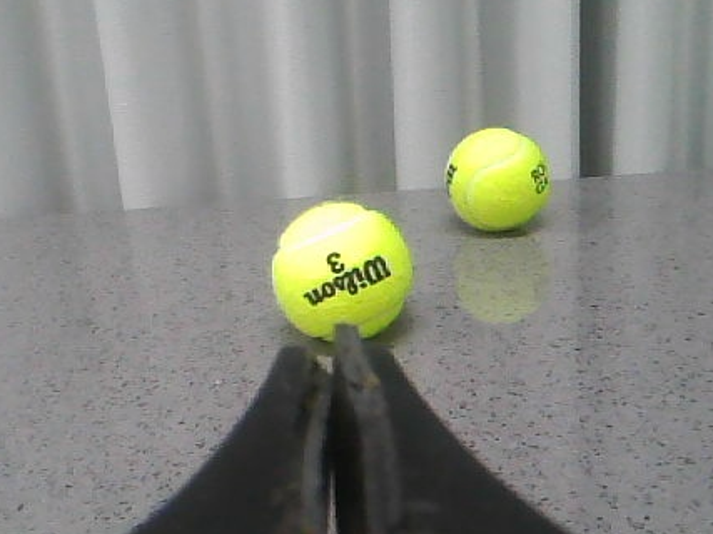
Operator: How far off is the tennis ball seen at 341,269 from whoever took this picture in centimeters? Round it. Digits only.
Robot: 37
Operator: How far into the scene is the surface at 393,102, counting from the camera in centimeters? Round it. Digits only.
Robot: 66
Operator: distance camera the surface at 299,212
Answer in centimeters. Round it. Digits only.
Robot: 64
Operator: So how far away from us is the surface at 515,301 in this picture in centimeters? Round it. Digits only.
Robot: 44
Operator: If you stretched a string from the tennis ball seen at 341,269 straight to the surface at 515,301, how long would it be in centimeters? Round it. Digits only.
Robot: 11
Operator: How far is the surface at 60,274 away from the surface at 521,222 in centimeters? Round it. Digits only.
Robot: 30
